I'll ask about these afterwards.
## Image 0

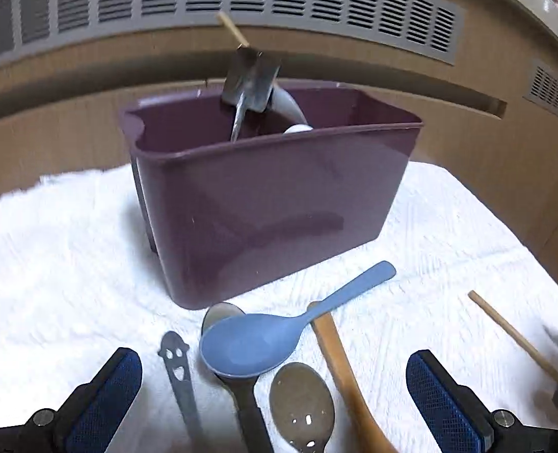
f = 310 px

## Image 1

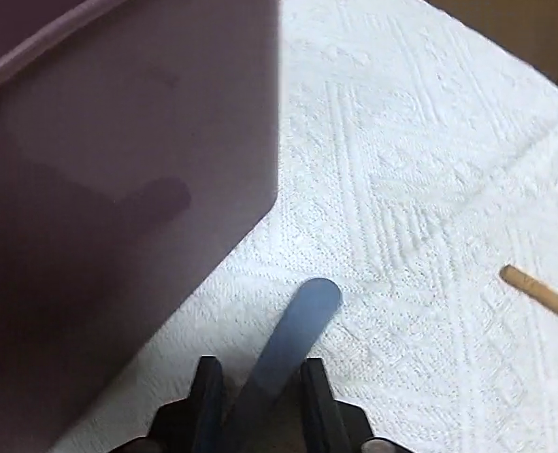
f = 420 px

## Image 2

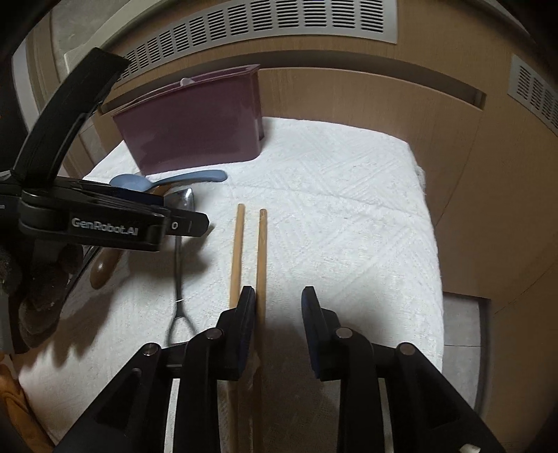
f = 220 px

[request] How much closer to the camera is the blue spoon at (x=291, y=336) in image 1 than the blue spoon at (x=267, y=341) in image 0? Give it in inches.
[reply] 1.1 inches
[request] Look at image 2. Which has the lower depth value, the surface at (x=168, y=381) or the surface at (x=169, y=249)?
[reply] the surface at (x=168, y=381)
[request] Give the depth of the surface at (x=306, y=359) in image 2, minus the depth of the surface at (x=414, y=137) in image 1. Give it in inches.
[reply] -2.8 inches
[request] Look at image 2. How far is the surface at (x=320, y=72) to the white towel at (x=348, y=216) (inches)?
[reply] 8.8 inches
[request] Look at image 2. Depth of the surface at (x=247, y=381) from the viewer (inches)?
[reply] 3.9 inches
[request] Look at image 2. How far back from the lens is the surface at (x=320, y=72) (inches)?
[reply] 9.0 inches
